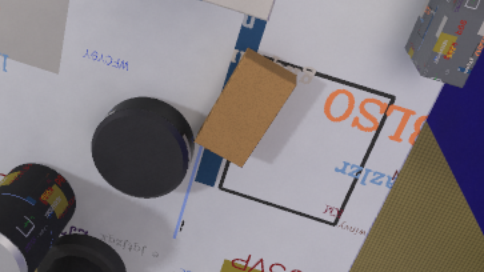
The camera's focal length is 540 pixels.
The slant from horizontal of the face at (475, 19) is 0°.
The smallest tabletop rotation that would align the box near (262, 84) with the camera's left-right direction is 61°.
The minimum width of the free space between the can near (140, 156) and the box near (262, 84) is 5 millimeters.
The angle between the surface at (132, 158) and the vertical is 90°.
